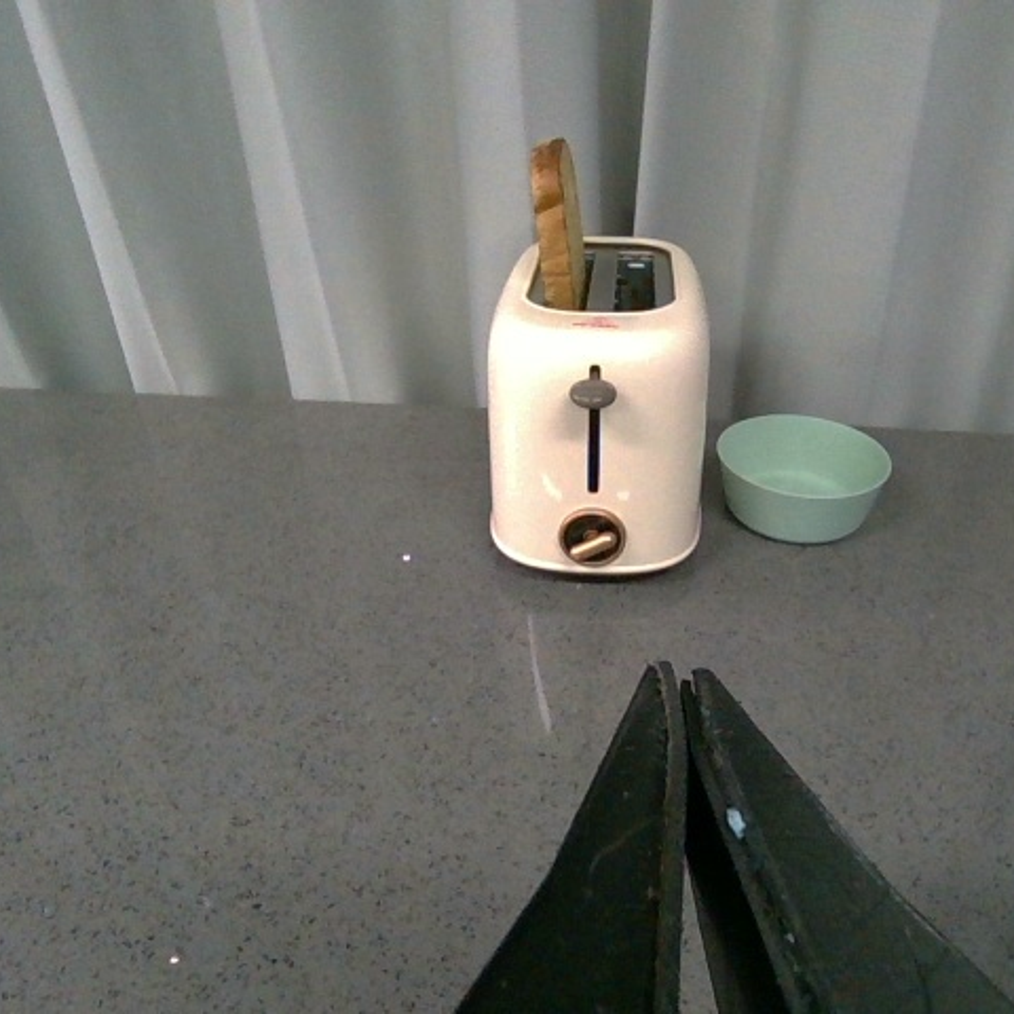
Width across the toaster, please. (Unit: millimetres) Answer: 122 mm.
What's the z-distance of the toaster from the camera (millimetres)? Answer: 431 mm.
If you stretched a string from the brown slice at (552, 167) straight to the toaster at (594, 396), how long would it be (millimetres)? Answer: 152 mm.
